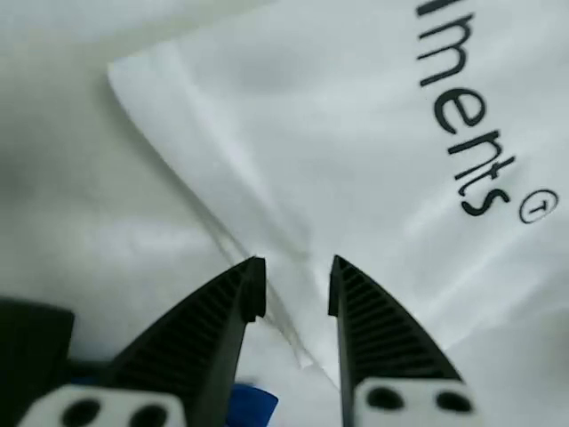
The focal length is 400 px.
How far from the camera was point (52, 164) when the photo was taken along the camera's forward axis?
0.124m

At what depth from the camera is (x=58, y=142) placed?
120 millimetres

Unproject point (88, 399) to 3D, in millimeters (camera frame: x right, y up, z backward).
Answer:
(-33, -34, -72)

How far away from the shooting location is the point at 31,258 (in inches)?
5.44

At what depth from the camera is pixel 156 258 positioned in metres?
0.146

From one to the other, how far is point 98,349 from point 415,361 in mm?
133

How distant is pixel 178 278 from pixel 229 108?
6.7 cm

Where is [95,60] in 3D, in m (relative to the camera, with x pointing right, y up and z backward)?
(-0.047, 0.038, -0.106)

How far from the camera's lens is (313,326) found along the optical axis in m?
0.172

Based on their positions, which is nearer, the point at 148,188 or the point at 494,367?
the point at 148,188

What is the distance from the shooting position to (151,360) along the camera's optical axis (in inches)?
3.42

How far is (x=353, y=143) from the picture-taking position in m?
0.141

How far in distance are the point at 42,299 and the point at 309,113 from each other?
0.384 feet

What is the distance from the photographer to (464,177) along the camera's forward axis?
0.518ft

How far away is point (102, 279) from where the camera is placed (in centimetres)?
14.7

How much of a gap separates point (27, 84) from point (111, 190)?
0.038 metres

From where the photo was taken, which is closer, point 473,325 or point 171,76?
point 171,76

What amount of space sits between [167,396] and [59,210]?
85mm

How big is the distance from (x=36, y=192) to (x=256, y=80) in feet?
0.255

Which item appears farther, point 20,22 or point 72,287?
point 72,287

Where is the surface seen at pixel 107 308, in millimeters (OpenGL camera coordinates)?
(-64, -38, -154)
